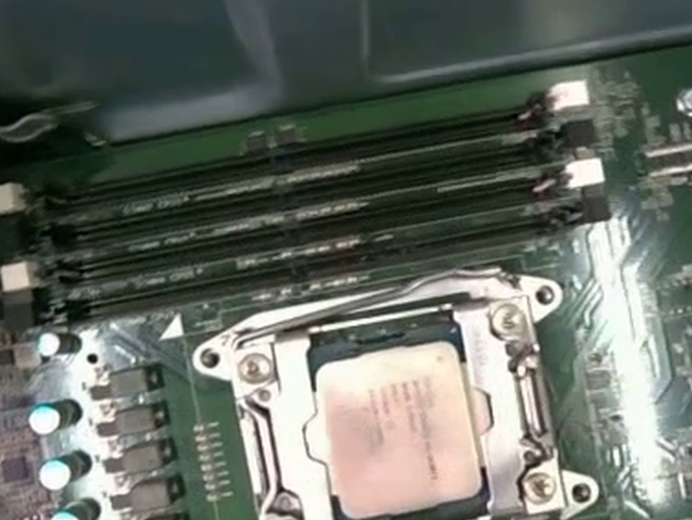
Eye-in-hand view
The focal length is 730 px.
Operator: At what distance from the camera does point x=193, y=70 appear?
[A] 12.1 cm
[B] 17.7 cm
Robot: B
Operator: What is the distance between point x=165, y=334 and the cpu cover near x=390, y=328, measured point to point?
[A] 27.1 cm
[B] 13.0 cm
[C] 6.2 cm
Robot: C
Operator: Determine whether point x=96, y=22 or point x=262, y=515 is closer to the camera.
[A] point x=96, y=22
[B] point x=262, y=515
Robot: A
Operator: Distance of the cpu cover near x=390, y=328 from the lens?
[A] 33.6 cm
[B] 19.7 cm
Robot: B
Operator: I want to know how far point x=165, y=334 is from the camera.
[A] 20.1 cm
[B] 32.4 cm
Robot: A
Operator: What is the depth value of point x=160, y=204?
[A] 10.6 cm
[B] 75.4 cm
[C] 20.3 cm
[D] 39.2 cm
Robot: C
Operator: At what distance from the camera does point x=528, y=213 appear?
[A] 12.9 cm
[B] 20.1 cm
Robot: B
